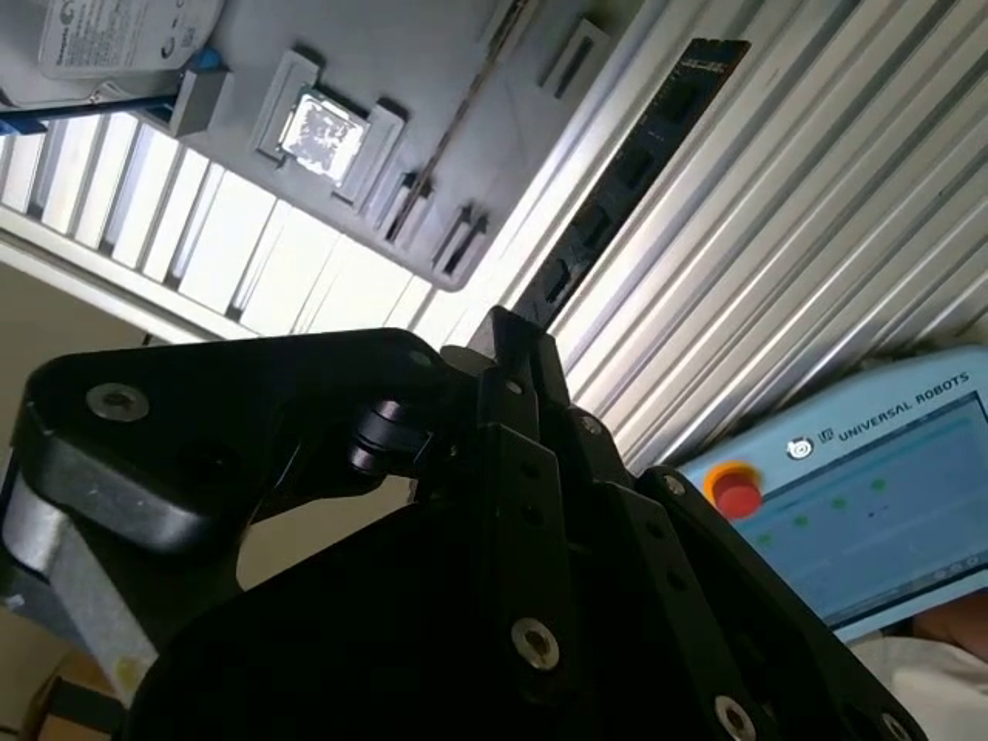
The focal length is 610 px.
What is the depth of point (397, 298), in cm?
37.2
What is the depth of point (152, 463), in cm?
6.6
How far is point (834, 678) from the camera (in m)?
0.080
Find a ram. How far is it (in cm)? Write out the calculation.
Location: (621, 176)
Edges: (526, 318), (721, 42)
Size in the image = √((721 - 526)² + (318 - 42)²) = 338 px
Actual size ≈ 7.6 cm
Distance = focal length · actual size / size in the image = 610 · 7.6 / 338 = 13.7 cm
